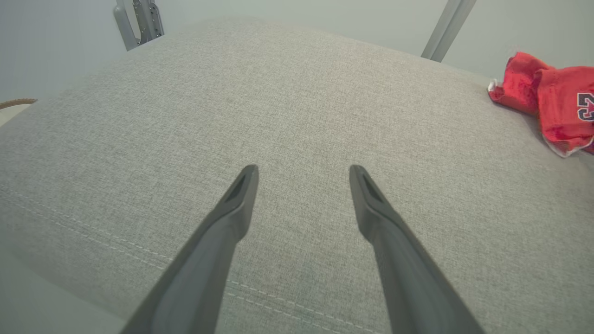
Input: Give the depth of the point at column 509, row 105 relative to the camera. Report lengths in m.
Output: 0.300 m
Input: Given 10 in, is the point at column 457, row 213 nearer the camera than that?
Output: yep
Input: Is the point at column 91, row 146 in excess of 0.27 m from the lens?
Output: nope
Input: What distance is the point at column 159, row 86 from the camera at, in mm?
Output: 243 mm
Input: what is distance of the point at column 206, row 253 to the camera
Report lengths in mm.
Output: 67 mm
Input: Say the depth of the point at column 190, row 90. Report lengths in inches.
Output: 9.5 in
